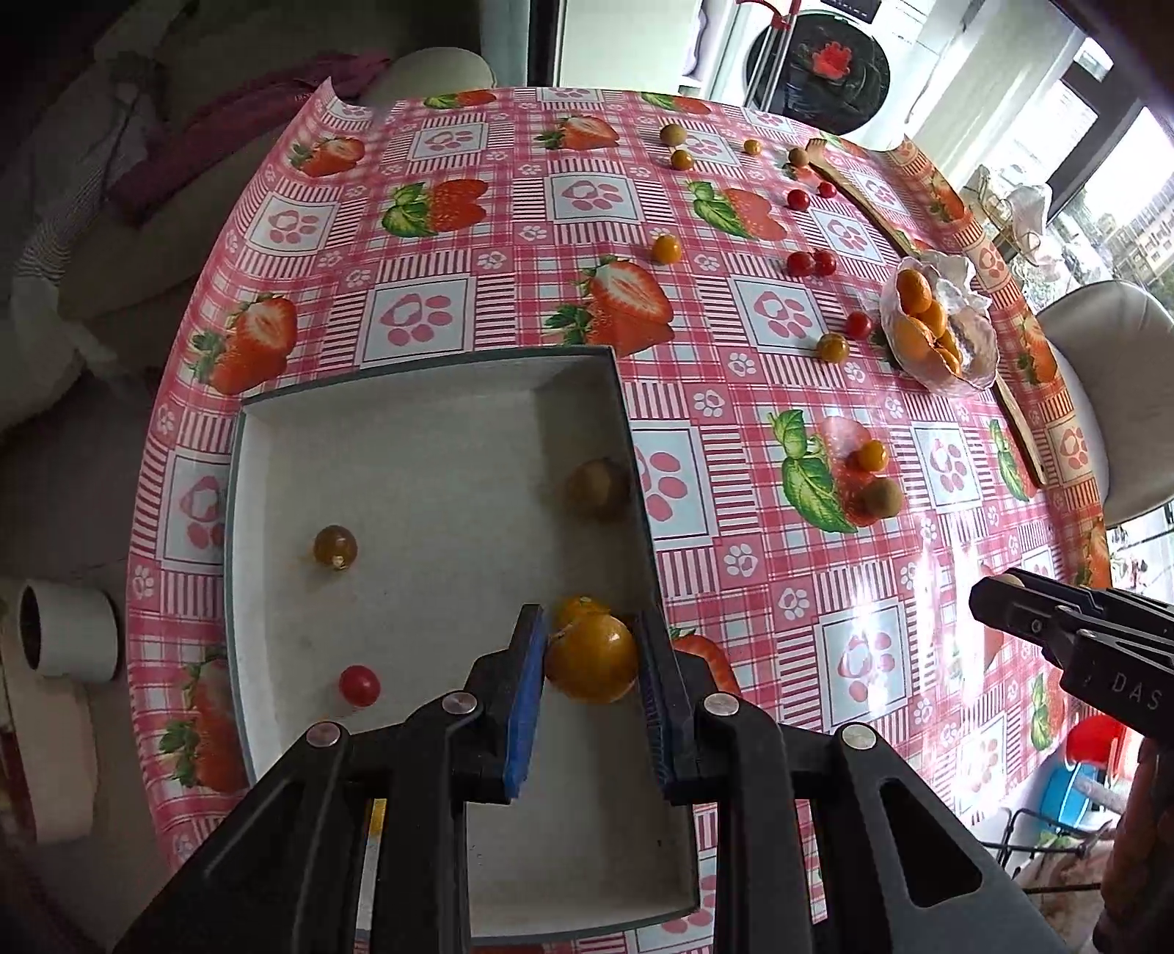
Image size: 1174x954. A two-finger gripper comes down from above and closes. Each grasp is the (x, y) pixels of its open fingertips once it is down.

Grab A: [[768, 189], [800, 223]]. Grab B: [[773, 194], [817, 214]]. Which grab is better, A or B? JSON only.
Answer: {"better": "B", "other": "misses"}

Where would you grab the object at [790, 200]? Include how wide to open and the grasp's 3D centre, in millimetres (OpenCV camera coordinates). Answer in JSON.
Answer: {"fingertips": [[779, 189], [812, 222]], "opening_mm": 52, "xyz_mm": [197, -285, 336]}

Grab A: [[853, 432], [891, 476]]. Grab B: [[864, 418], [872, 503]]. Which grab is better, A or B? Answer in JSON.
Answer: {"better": "A", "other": "blocked"}

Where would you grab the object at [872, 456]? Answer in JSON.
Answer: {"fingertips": [[845, 443], [892, 473]]}

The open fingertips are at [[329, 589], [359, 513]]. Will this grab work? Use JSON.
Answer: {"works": true}

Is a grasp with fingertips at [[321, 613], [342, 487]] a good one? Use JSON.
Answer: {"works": true}

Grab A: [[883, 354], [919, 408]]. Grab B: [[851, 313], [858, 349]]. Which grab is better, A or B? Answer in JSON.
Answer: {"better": "B", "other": "misses"}

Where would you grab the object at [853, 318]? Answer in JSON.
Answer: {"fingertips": [[851, 305], [858, 360]]}

